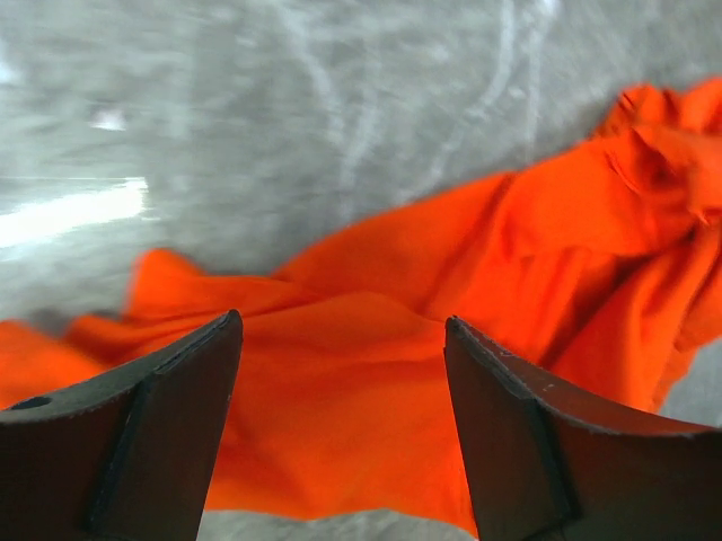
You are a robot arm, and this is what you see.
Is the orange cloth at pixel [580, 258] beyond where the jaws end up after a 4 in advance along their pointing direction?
no

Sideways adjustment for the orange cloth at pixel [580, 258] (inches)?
5.2 to the right

